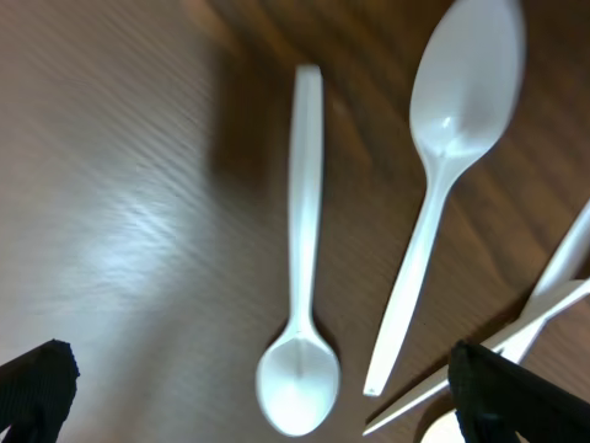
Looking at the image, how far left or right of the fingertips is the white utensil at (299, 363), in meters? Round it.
0.02 right
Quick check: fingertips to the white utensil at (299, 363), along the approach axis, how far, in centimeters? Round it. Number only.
6
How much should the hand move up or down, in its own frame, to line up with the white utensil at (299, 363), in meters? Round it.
0.06 down
